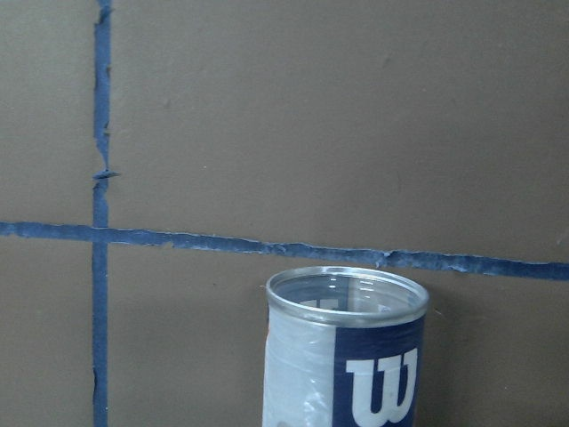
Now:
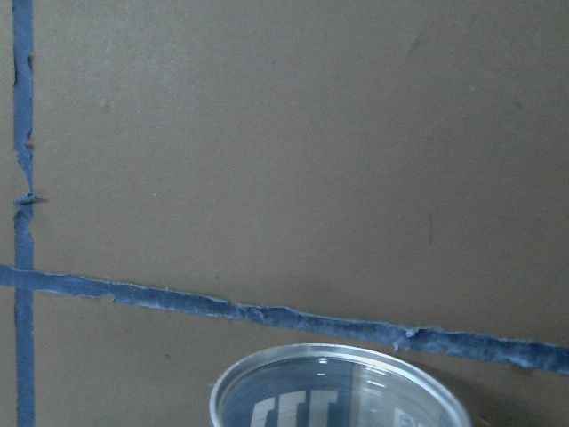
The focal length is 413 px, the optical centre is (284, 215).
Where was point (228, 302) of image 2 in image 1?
[259, 242]
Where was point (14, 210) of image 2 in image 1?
[93, 182]
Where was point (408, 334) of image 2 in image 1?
[385, 255]
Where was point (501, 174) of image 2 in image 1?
[443, 146]
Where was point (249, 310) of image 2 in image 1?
[275, 246]
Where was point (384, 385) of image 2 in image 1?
[372, 290]
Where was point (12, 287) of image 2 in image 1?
[89, 242]
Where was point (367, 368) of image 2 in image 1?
[360, 281]
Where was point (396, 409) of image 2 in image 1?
[379, 305]
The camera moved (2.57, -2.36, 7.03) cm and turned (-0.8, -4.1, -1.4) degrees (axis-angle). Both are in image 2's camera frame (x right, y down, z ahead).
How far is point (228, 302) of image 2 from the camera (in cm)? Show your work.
In image 1: (259, 242)
Lens distortion: small
Without the rotation = (259, 242) rotated by (0.8, 4.1, 1.4) degrees = (288, 236)
Disparity in y = 236 − 302 = -66 px
Pixels from centre = 236 − 215 = 21 px
Depth = (focal length × move down − pixels from centre × move ahead) / disparity = (413 × (-2.36) − 21 × 7.03) / (-66) = (-974.68 − 147.63) / (-66) = -1122.31 / (-66) = 17.0 cm
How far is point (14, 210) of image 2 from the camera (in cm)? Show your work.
In image 1: (93, 182)
Lens distortion: small
Without the rotation = (93, 182) rotated by (0.8, 4.1, 1.4) degrees = (128, 173)
Disparity in x = 128 − 14 = 114 px
Pixels from centre = 128 − 284 = -156 px
Depth = (focal length × move right − pixels from centre × move ahead) / disparity = (413 × 2.57 − (-156) × 7.03) / 114 = (1061.41 − (-1096.68)) / 114 = 2158.09 / 114 = 18.9 cm
